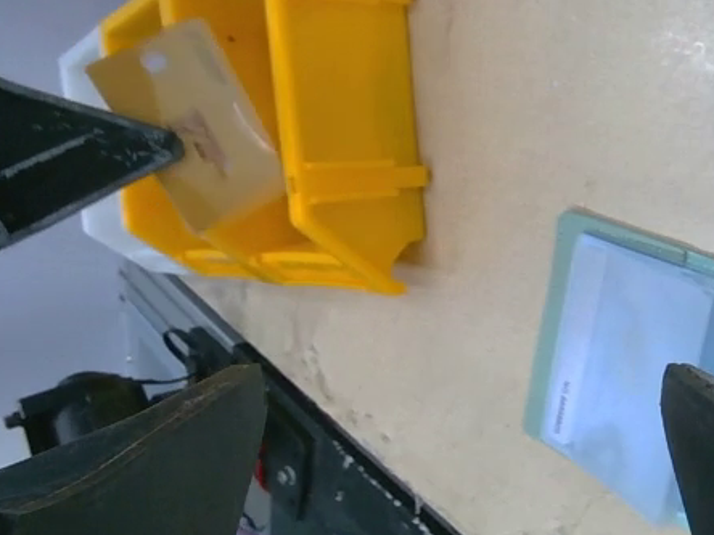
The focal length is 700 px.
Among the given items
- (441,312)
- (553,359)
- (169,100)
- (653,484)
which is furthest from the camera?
(441,312)

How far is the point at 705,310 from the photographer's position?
223mm

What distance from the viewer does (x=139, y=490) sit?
0.097 meters

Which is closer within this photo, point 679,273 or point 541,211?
point 679,273

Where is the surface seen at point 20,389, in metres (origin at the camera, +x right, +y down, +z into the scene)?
(-0.346, 0.128, 0.788)

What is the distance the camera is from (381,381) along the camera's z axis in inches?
16.34

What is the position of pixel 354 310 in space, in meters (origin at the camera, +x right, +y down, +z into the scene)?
(0.000, 0.026, 0.430)

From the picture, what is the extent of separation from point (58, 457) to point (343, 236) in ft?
0.759

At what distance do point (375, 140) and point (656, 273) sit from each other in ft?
0.500

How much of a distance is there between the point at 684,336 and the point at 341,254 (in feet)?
0.510

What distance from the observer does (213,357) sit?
609 mm

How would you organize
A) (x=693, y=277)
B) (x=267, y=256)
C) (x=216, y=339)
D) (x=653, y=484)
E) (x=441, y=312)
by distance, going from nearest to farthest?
(x=693, y=277) → (x=653, y=484) → (x=441, y=312) → (x=267, y=256) → (x=216, y=339)

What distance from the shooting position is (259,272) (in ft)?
1.390

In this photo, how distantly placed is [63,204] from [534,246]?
19.4 centimetres

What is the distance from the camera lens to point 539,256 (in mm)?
296

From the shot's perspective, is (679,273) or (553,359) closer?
(679,273)

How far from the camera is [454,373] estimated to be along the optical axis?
1.170 feet

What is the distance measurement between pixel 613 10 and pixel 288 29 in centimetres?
13.5

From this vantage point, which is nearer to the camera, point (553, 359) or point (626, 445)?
point (626, 445)

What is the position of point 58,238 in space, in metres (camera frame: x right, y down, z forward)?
(-0.294, -0.029, 0.753)

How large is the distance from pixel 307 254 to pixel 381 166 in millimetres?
71

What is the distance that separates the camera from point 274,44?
30.4 centimetres

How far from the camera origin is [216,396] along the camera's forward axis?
125mm
